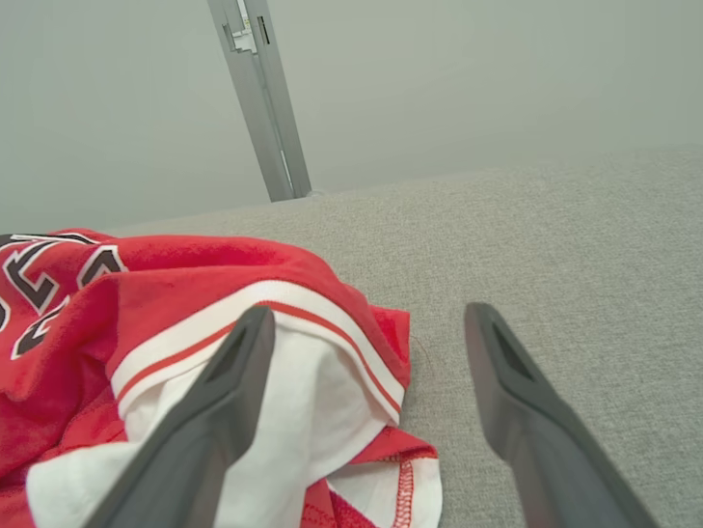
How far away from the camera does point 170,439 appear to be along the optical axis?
73 millimetres

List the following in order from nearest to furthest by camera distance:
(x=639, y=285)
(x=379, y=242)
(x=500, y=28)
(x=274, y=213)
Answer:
(x=639, y=285)
(x=379, y=242)
(x=274, y=213)
(x=500, y=28)

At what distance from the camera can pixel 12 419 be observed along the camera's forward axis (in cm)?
17.4

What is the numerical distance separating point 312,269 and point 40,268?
12.8cm

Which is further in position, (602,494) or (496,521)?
(496,521)

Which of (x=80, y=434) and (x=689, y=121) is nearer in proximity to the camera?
(x=80, y=434)

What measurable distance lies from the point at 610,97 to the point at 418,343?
61.8 cm

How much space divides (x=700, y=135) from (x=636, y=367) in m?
0.670

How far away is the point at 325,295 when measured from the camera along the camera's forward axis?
17.3 cm

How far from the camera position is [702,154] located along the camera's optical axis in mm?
414

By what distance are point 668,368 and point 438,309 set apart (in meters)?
0.114

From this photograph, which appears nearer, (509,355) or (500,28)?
(509,355)

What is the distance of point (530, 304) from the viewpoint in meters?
0.264

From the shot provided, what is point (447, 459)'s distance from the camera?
0.641 feet

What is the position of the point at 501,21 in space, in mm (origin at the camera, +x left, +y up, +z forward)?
(-202, 324, 642)

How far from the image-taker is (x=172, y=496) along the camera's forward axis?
64 mm

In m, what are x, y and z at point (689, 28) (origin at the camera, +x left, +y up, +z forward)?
(-0.452, 0.315, 0.631)

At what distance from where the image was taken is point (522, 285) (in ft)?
0.915

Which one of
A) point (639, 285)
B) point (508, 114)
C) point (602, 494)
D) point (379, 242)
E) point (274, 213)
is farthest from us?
point (508, 114)

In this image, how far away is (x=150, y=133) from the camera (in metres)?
0.738

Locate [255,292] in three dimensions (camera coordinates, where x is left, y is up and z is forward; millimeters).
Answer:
(33, -10, 163)

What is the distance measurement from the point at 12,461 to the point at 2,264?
0.314 feet
